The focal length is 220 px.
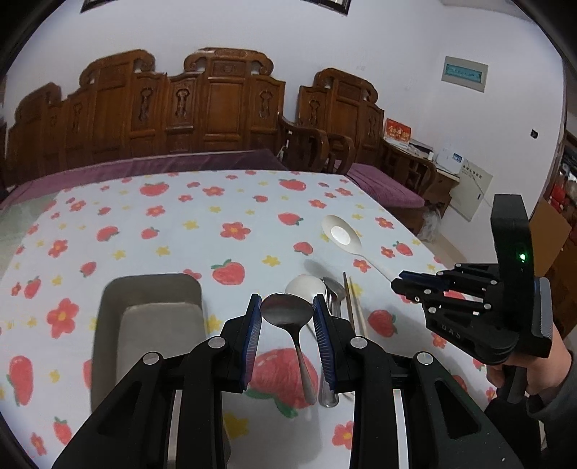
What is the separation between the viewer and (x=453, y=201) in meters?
1.430

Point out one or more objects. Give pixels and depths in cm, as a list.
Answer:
- grey metal tray (152, 288): 22.6 cm
- metal spoon (289, 314): 12.1 cm

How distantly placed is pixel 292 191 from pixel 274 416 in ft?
1.703

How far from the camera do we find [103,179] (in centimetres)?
70.5

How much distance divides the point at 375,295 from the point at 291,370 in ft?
0.618

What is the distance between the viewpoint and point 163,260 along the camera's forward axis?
1.014ft

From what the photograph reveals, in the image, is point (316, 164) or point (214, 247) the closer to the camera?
point (214, 247)

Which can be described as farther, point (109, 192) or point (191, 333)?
point (109, 192)

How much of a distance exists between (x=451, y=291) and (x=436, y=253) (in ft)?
4.591

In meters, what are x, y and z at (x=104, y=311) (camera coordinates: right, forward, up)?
(-0.201, 0.172, -0.072)

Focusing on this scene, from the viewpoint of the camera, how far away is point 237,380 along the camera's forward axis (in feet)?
0.213

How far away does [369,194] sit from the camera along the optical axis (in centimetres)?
95.9

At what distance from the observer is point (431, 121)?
146.3 cm

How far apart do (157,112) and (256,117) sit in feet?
1.899

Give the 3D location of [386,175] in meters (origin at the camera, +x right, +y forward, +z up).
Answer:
(0.655, 1.328, 0.468)

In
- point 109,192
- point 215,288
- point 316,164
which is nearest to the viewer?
point 215,288

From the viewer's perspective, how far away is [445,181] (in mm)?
1324

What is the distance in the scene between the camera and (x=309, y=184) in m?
0.648
